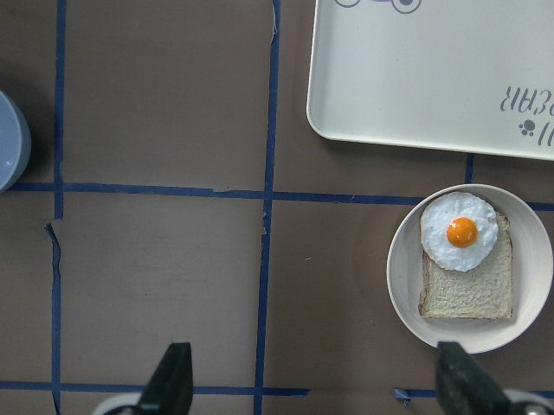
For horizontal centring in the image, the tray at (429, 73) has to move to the left.
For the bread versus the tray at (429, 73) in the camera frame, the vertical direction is down.
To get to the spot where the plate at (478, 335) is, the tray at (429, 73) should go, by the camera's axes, 6.2 centimetres to the right, 31.0 centimetres down and 1.0 centimetres forward.
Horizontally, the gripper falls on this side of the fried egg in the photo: left
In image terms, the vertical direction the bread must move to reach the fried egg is up.
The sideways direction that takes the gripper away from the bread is left.
